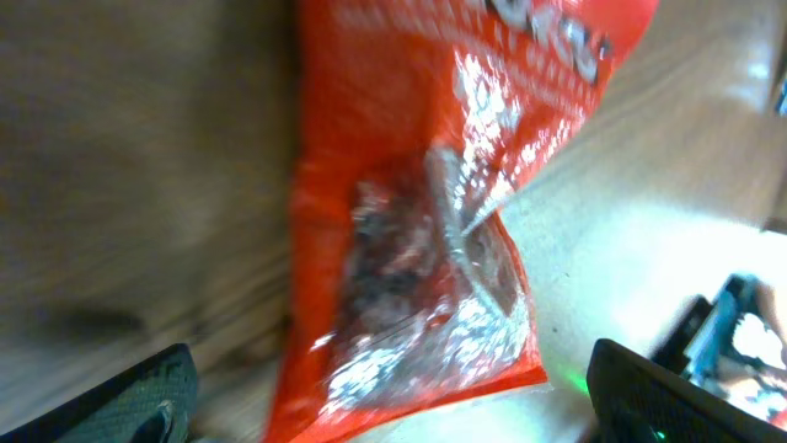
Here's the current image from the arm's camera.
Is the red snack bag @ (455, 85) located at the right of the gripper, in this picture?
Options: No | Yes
Yes
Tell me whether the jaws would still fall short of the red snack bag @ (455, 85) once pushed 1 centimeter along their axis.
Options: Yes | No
Yes
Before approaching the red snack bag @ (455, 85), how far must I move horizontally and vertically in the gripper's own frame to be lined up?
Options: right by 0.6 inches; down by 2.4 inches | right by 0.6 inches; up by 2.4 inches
right by 0.6 inches; up by 2.4 inches
